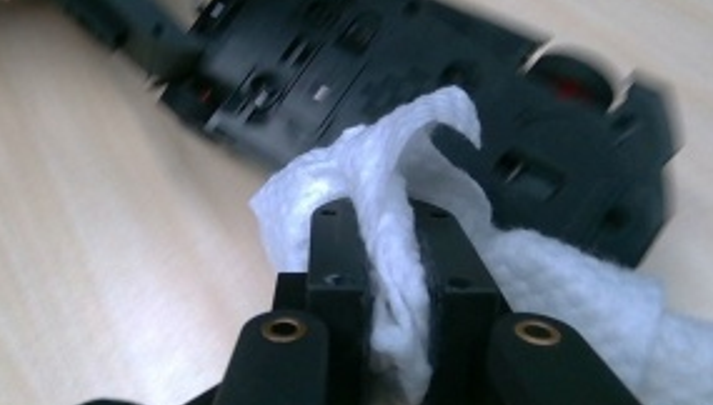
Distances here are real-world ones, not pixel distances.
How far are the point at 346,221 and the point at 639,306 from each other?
0.050 m

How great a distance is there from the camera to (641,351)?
0.290ft

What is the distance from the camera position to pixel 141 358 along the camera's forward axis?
14.6 centimetres

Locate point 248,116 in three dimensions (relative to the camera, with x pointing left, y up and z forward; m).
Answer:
(0.030, 0.024, 0.151)

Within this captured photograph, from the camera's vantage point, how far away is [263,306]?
0.151 meters

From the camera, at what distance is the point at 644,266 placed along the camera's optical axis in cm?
14.4

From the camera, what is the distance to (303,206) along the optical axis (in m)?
0.093

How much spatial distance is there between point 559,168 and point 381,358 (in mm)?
52

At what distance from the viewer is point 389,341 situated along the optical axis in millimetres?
77

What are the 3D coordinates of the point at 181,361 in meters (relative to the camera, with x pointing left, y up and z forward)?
(0.048, -0.043, 0.145)

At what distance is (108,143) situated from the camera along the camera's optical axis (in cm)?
19.0

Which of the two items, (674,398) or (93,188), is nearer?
(674,398)

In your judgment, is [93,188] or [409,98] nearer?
[409,98]

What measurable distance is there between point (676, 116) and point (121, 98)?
18.8 cm

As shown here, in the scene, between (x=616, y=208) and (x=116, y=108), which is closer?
(x=616, y=208)

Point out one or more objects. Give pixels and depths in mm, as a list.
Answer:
- car [359,53]: 151 mm
- crumpled white wipe [569,288]: 92 mm

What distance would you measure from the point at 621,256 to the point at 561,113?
0.029 metres

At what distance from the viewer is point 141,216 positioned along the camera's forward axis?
0.172 meters
